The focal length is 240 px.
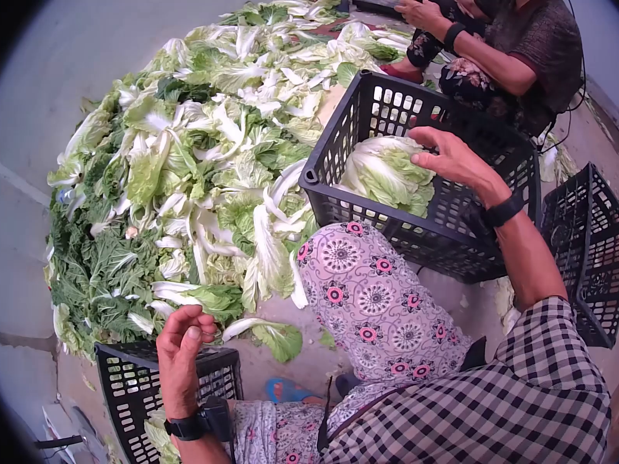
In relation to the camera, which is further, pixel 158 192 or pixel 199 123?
pixel 199 123

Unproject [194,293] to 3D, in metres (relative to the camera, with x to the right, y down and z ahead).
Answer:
(-0.317, 0.164, 0.582)

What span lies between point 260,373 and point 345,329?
0.44 metres

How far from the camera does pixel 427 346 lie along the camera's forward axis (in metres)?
0.24

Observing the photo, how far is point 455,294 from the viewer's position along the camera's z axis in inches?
22.10

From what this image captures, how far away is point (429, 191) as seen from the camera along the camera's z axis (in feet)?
2.01

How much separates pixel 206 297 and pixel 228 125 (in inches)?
19.97

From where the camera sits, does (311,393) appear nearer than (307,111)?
Yes

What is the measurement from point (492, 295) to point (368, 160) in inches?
21.31

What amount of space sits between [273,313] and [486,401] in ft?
1.86

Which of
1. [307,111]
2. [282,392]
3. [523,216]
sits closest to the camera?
[523,216]

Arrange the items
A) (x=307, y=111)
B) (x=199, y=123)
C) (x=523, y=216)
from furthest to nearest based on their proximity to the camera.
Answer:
(x=307, y=111) → (x=199, y=123) → (x=523, y=216)

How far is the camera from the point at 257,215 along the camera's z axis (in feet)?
2.03

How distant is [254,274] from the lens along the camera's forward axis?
637 millimetres

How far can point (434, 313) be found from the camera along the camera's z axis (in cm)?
27.2

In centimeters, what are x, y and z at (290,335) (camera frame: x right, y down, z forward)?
(-5.6, 28.2, 60.5)

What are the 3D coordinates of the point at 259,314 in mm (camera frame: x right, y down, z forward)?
(-144, 229, 630)

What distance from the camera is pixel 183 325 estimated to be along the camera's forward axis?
25.5 cm

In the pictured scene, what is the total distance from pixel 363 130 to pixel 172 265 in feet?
2.15

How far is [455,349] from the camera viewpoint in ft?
0.85

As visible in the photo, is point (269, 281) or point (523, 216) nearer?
point (523, 216)

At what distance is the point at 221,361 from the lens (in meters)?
0.51

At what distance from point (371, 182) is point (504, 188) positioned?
368 millimetres
